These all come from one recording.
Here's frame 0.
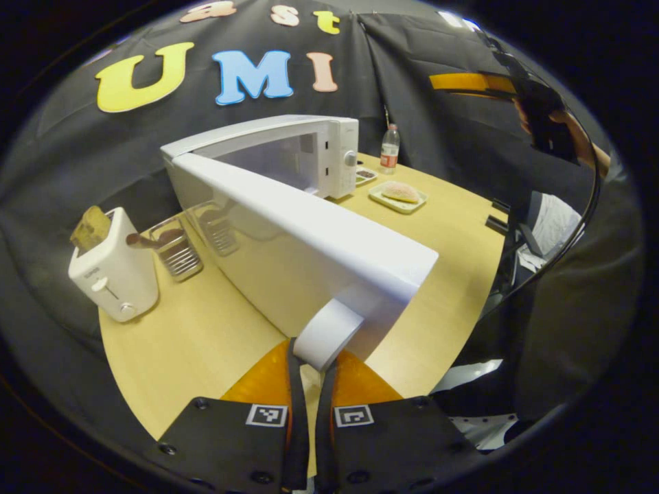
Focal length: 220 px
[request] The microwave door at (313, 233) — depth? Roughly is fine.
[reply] About 11 cm
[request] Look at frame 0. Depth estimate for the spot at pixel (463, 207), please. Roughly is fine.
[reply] About 63 cm
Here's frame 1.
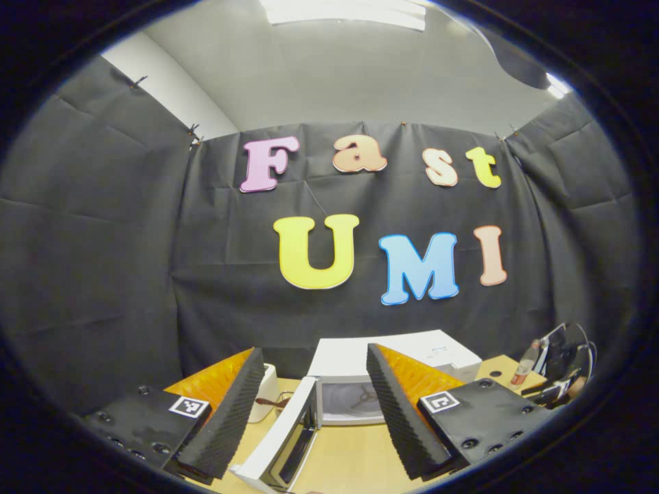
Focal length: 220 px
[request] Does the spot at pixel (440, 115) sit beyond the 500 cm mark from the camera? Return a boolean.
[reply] False
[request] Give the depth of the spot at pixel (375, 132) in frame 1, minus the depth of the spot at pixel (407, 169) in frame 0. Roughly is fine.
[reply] 15 cm
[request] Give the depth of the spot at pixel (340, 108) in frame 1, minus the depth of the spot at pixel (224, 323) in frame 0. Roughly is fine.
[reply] 171 cm
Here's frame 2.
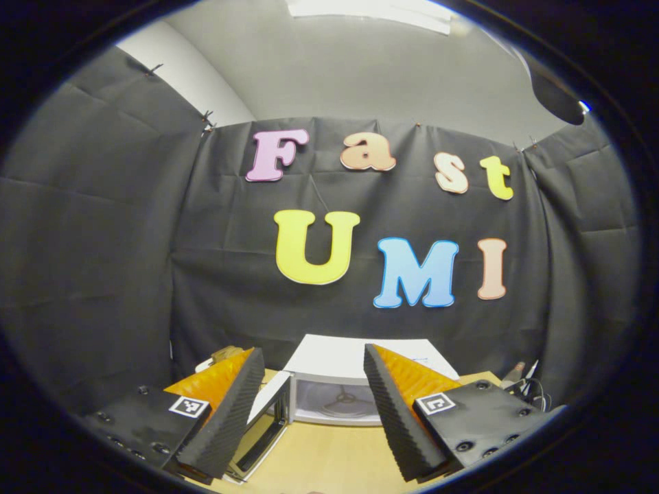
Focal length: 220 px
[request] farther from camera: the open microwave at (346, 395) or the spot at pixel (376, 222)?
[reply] The spot at pixel (376, 222)
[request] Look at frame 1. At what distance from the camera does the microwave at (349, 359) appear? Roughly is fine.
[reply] About 50 cm
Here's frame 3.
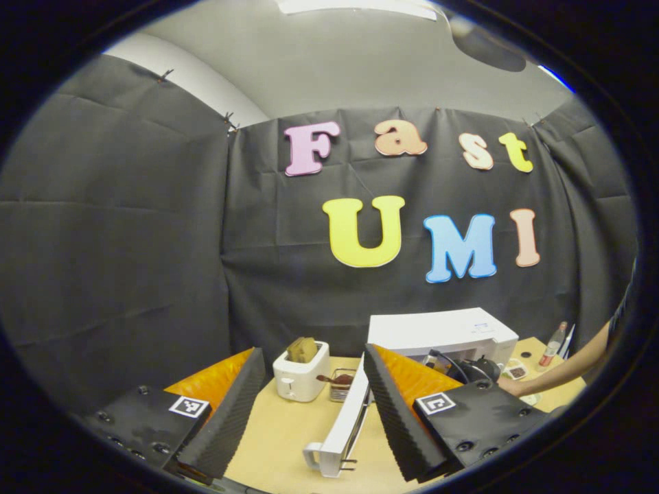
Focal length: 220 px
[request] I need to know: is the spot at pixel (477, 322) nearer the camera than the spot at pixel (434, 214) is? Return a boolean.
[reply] True
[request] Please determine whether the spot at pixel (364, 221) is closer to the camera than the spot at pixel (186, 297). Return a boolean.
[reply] False
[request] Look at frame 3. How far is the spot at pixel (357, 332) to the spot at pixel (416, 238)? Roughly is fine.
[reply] About 52 cm
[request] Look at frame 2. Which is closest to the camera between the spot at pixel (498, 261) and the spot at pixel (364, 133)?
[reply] The spot at pixel (498, 261)
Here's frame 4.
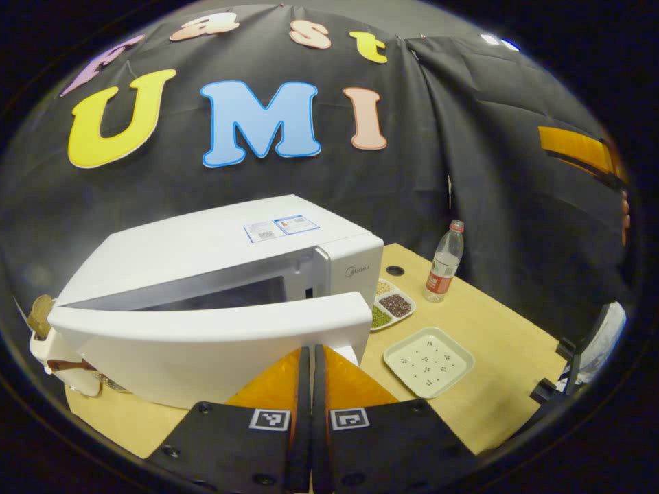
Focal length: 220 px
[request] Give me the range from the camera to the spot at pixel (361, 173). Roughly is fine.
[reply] About 75 cm
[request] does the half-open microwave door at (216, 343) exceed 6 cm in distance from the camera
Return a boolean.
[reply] True
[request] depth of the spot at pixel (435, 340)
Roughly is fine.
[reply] About 39 cm
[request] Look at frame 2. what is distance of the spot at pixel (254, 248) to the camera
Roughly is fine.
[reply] About 87 cm
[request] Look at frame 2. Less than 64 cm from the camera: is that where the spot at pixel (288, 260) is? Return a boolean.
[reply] False
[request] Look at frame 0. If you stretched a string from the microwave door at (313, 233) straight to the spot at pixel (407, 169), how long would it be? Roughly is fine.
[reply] About 92 cm
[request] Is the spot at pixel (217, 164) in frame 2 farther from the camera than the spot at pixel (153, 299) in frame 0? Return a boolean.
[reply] True
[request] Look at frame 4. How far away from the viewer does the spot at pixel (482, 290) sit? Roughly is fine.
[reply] About 78 cm
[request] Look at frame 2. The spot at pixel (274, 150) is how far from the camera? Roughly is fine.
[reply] About 98 cm
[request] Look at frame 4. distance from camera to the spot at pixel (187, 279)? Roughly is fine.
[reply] About 17 cm
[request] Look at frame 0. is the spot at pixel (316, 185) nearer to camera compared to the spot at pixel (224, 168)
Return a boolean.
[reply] False
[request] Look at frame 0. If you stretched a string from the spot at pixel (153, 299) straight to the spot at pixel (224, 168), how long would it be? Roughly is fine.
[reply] About 34 cm
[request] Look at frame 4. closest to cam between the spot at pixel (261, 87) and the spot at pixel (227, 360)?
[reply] The spot at pixel (227, 360)
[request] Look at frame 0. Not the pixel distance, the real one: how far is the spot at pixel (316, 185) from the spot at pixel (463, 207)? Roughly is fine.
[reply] About 50 cm
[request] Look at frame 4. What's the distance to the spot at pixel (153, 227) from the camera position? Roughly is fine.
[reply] About 30 cm
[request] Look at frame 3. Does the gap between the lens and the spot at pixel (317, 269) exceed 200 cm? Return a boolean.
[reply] False
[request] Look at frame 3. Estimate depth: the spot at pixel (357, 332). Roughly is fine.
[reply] About 88 cm
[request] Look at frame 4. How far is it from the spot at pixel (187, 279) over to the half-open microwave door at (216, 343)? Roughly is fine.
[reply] About 9 cm
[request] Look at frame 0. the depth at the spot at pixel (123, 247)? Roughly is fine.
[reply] About 25 cm
